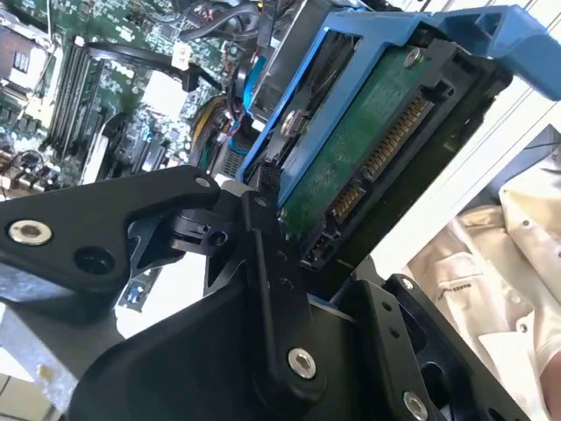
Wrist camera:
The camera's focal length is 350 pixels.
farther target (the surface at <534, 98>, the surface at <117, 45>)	the surface at <534, 98>
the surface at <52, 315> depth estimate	6.1 centimeters
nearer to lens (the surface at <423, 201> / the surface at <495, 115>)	the surface at <495, 115>
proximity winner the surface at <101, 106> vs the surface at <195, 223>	the surface at <195, 223>
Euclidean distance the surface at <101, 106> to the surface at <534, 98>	54.0 centimeters
